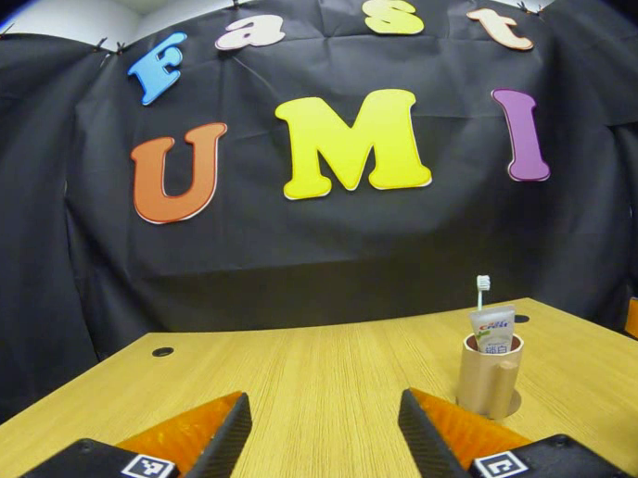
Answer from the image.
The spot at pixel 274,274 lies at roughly 68.5cm from the camera.
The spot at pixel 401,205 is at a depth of 66.4cm.
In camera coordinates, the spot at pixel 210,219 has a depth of 70.9cm.
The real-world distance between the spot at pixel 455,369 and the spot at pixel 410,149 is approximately 55.2cm.
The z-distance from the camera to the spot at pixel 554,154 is 61.6cm.
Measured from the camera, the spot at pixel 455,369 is 40.0cm away.
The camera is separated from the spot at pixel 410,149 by 66.4cm.
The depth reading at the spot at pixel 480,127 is 63.8cm.
